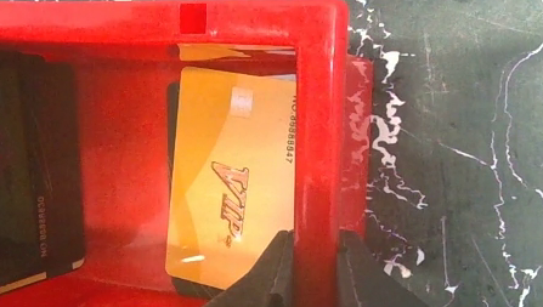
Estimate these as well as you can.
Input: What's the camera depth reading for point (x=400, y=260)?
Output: 191 mm
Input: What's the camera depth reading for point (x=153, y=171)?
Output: 220 mm
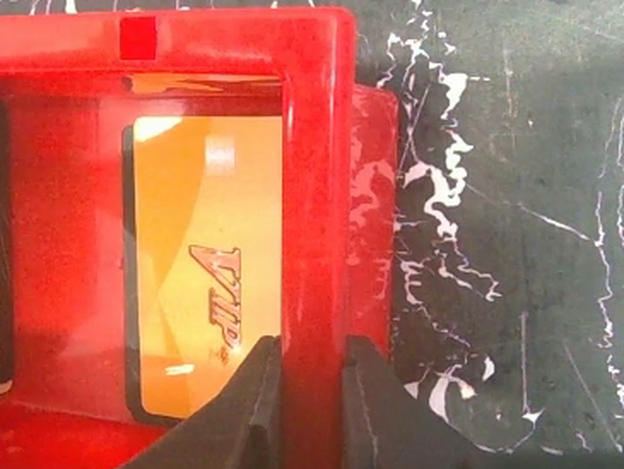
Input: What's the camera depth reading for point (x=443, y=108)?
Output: 184 mm
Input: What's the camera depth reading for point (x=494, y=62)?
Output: 178 mm
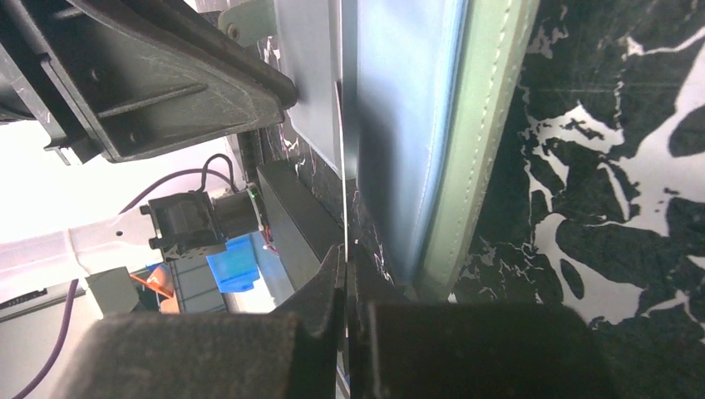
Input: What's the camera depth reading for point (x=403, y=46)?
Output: 94 mm
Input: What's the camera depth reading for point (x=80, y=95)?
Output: 150 mm
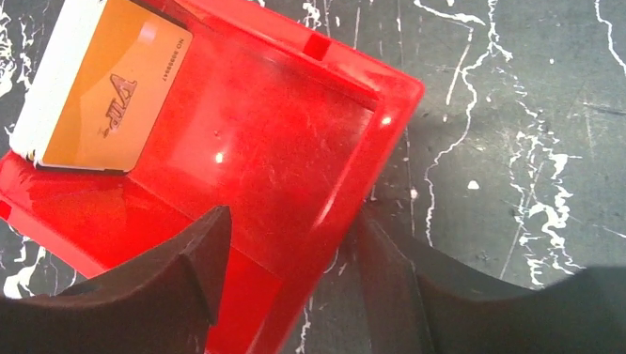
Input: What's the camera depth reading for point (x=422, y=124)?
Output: 194 mm
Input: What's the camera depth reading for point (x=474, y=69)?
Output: 187 mm
